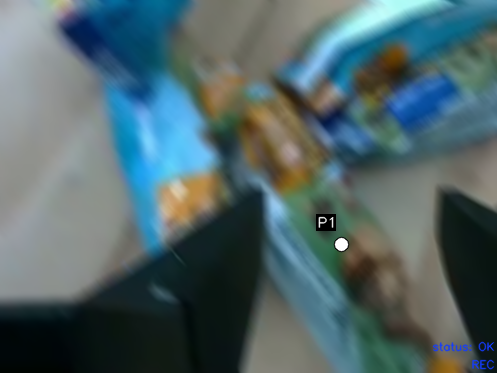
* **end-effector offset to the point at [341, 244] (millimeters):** 1 to the left, 27 down, 24 forward
